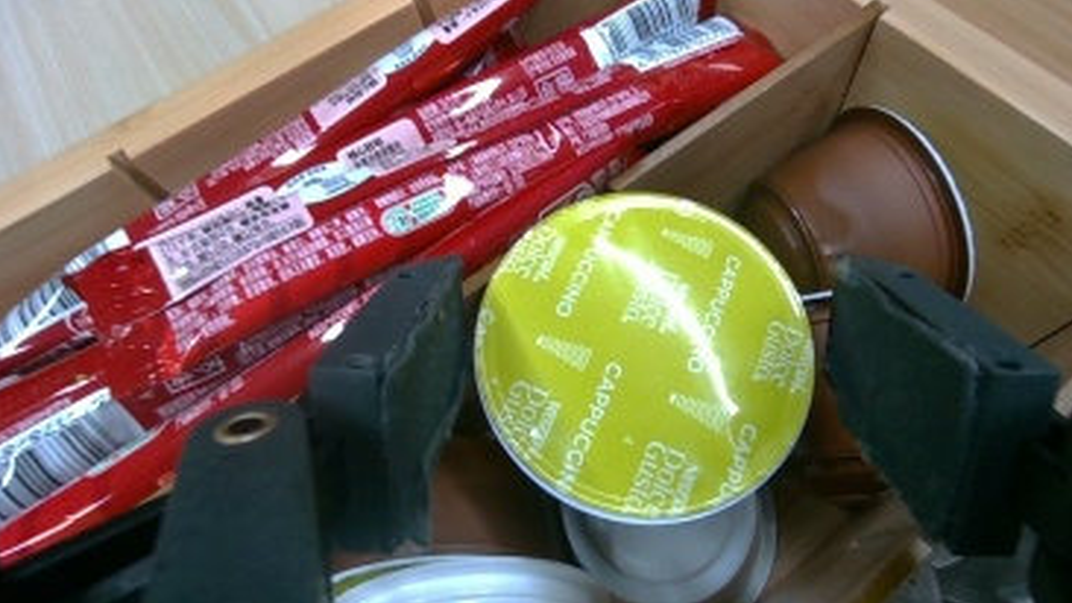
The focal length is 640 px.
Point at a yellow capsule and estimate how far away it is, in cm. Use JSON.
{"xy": [645, 349], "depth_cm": 9.8}
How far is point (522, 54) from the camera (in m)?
0.140
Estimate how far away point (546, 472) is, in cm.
8.2
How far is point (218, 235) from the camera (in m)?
0.108
